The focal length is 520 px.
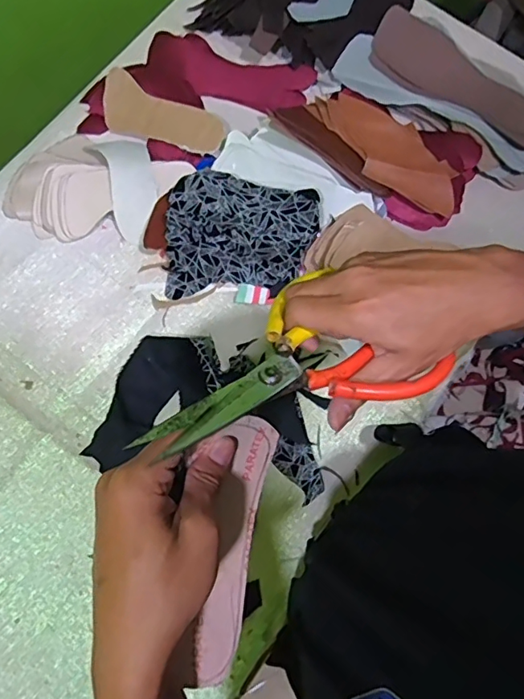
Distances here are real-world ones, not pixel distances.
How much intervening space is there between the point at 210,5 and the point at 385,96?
0.873 feet

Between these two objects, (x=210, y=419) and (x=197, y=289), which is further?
(x=197, y=289)

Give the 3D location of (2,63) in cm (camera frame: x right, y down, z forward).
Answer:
(-43.3, -47.6, 86.9)

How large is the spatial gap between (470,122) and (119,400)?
546 mm

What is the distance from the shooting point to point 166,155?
0.656m

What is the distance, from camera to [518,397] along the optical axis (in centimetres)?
130.4

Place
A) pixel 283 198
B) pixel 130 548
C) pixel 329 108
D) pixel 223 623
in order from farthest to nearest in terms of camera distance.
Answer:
1. pixel 329 108
2. pixel 283 198
3. pixel 223 623
4. pixel 130 548

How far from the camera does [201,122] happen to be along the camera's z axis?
0.647 meters

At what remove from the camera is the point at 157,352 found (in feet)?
1.951

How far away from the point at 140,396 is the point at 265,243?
0.226 m

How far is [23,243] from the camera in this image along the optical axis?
24.78 inches

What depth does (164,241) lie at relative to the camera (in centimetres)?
60.6

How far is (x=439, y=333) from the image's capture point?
308mm

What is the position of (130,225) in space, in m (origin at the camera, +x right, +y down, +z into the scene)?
(-0.160, -0.151, 0.633)

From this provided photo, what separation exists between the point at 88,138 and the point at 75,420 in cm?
35.9

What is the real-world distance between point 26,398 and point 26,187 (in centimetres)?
25.6

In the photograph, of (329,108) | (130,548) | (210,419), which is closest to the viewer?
(130,548)

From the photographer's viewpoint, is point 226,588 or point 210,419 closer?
point 210,419

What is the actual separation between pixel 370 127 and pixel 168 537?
0.555 metres

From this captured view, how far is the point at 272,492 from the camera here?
1.886 feet

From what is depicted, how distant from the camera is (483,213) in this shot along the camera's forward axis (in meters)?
0.664

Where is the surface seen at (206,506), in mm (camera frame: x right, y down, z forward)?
(-29, 83, 274)

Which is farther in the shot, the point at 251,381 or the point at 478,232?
the point at 478,232
